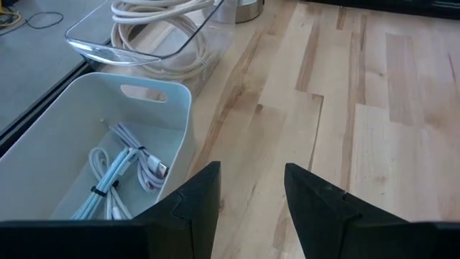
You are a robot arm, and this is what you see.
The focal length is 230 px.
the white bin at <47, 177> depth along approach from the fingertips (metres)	0.11
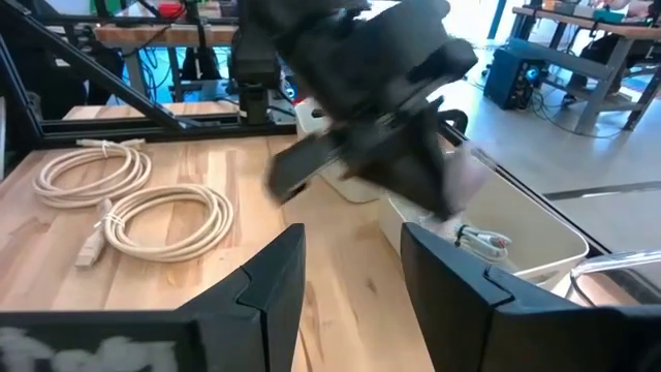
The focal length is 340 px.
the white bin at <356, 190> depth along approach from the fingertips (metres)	0.33
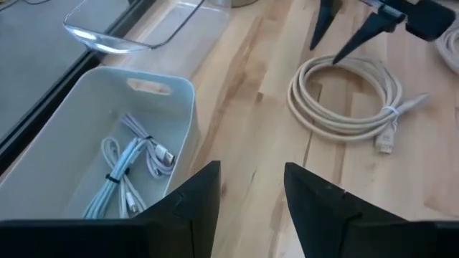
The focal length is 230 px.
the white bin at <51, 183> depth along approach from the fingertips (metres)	0.11
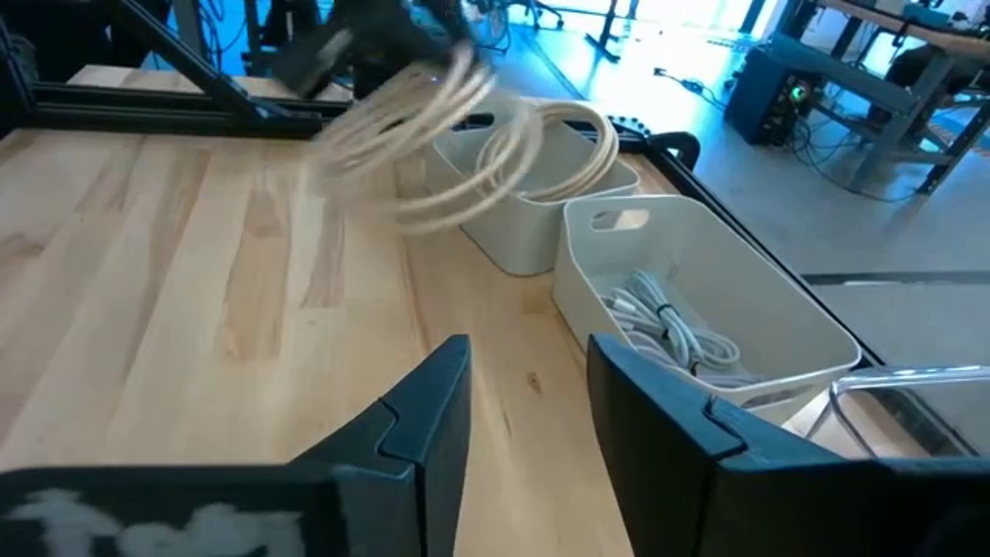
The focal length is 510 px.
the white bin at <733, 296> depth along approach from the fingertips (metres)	0.27
